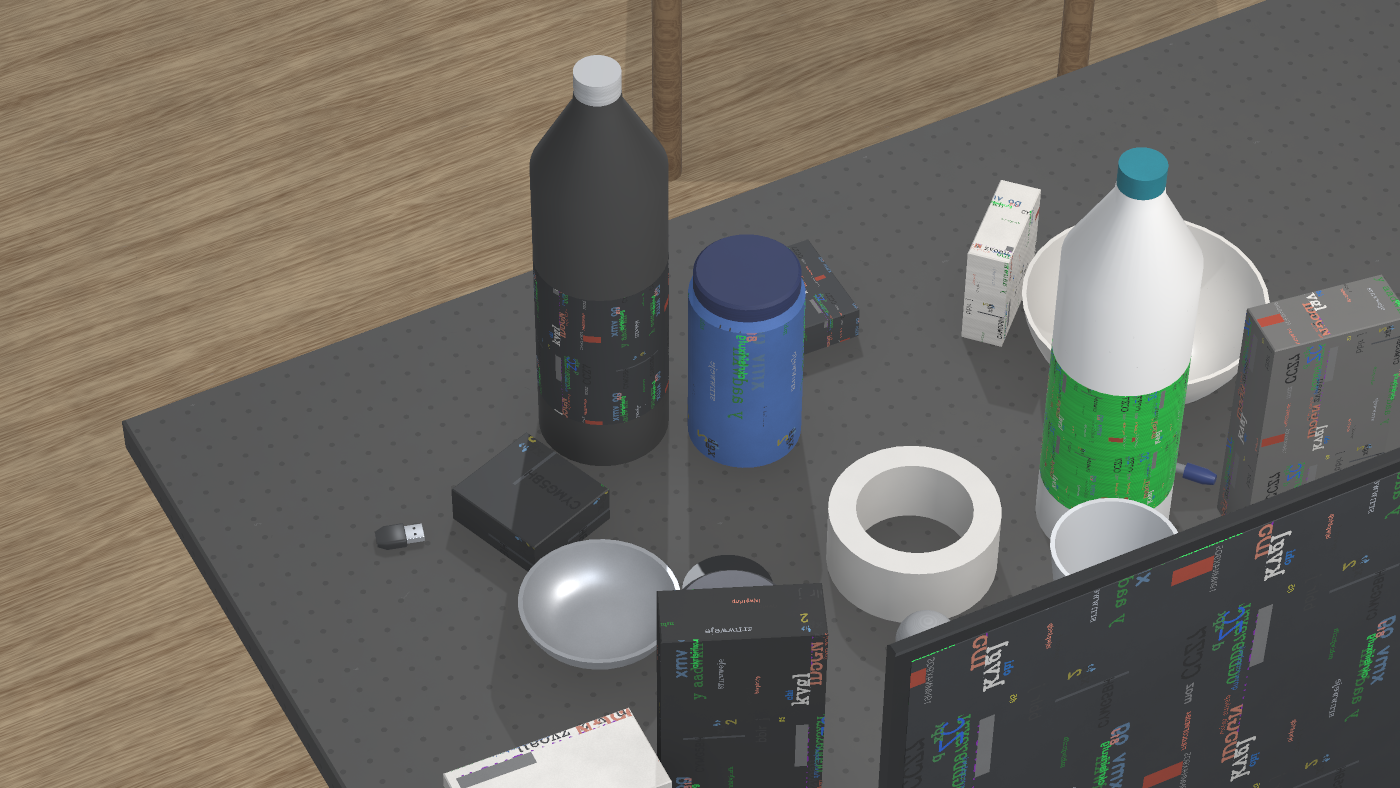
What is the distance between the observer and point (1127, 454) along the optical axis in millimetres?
2429

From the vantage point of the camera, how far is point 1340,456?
2.471 meters

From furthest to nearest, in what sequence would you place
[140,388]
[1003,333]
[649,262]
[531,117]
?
[531,117] > [140,388] > [1003,333] > [649,262]

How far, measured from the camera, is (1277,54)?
2852mm

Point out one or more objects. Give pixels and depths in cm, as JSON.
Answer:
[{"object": "bottle", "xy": [601, 274], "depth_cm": 243.0}]

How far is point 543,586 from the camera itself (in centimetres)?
246.3

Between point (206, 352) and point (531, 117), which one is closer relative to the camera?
point (206, 352)

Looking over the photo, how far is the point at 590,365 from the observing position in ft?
8.167

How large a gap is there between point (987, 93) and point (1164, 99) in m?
0.957

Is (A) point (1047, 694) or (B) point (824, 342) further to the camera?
(B) point (824, 342)

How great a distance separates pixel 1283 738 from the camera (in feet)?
6.604

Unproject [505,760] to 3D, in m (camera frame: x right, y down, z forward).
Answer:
(-0.116, 0.219, 2.287)

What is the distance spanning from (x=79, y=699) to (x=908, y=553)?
40.82 inches

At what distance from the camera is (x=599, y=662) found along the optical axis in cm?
240.1

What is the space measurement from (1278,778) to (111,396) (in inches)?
66.04

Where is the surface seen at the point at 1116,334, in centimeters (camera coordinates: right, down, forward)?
(25.6, -3.7, 235.3)

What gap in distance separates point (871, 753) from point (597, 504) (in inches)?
10.12

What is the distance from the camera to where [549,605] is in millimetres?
2462
